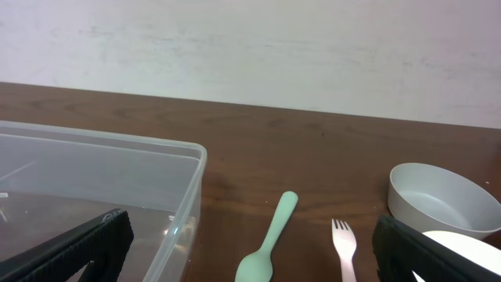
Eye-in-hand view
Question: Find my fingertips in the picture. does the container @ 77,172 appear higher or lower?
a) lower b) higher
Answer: b

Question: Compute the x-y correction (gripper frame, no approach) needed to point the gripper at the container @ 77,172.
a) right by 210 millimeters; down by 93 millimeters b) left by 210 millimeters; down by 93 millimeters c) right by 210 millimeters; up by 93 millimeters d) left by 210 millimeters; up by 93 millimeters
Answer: b

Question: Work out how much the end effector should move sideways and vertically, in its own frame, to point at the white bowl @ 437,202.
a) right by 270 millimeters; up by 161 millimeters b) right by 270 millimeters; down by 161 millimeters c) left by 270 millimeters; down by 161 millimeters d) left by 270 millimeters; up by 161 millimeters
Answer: b

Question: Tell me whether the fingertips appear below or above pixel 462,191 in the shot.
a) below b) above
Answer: a

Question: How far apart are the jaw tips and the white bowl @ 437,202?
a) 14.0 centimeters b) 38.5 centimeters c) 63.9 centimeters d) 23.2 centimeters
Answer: b

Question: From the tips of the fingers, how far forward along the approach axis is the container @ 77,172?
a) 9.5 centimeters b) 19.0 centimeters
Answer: b

